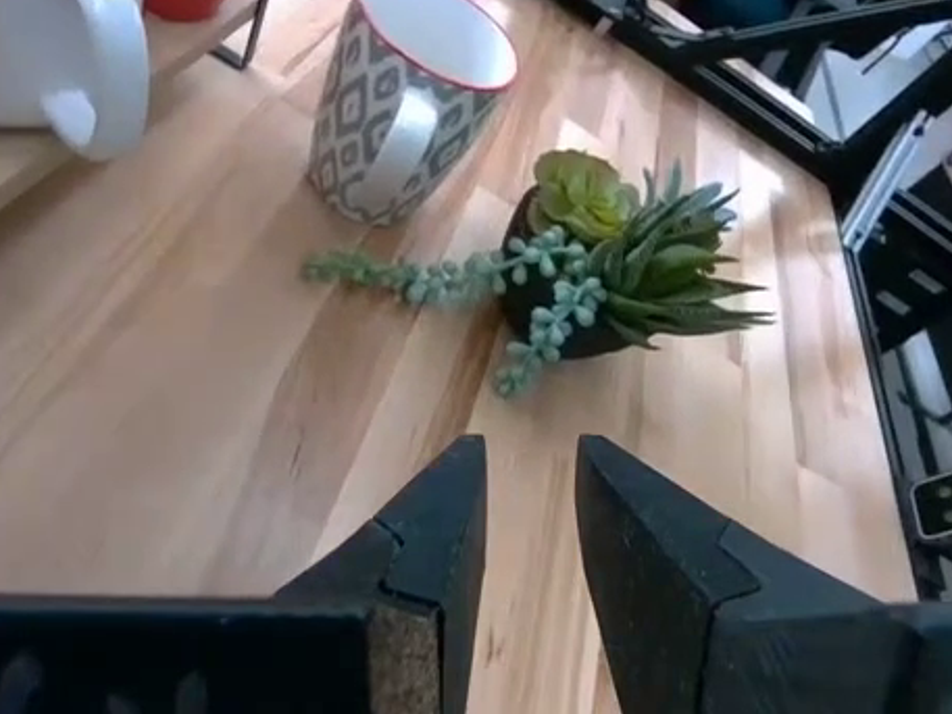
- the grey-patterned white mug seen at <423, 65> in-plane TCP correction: Left 3.3 centimeters; up 7.1 centimeters
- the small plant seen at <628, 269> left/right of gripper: Right
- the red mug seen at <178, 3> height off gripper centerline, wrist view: Up 10.1 centimeters
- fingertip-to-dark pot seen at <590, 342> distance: 23.8 centimeters
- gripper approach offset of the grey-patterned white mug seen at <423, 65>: 21.1 centimeters
